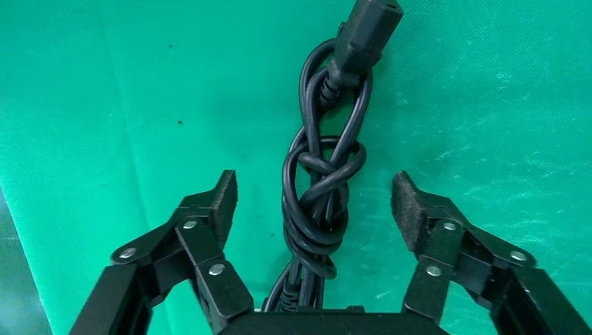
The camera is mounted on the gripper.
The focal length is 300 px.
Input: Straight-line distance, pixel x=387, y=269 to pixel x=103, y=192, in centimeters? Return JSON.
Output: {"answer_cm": 21}
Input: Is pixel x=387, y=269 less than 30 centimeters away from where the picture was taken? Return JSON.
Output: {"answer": true}
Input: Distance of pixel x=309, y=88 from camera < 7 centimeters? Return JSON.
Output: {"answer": false}
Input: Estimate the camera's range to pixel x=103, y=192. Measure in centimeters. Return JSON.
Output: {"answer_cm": 22}
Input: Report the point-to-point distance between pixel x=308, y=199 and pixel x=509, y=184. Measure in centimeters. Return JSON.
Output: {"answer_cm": 11}
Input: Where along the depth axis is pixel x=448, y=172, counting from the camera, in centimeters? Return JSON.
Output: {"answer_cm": 16}
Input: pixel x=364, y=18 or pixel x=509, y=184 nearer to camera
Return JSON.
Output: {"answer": "pixel x=364, y=18"}
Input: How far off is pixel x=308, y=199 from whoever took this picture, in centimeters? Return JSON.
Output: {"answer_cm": 15}
